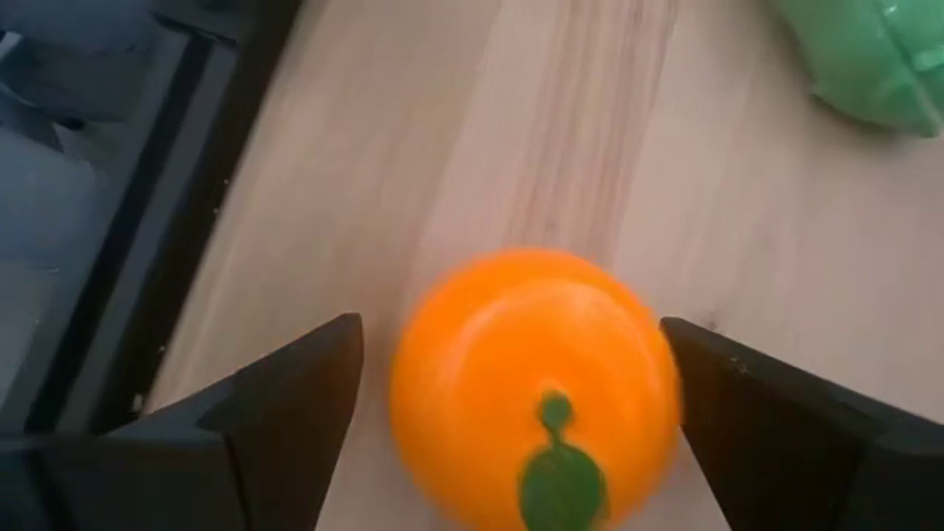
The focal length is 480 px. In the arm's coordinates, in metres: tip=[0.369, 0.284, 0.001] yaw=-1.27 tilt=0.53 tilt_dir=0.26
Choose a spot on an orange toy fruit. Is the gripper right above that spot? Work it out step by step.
Orange toy fruit: pixel (534, 387)
Spot straight below the gripper: (517, 343)
Error right in the image ≈ -0.001 m
Error up in the image ≈ -0.008 m
Image right, in the arm's axes = (cos(yaw), sin(yaw)) = (cos(-1.27), sin(-1.27)) = (0.296, -0.955)
Image up, in the arm's axes = (-sin(yaw), cos(yaw)) = (0.955, 0.296)
Move = error right * image right + error up * image up = -0.001 * (0.296, -0.955) + (-0.008) * (0.955, 0.296) = (-0.008, -0.001) m
New position = tip + move = (0.369, 0.284) + (-0.008, -0.001) = (0.361, 0.283) m
Distance to move = sqrt((-0.008)^2 + (-0.001)^2) = 0.008 m
Lined up (within 0.02 m)? 0.008 < 0.02, so yes
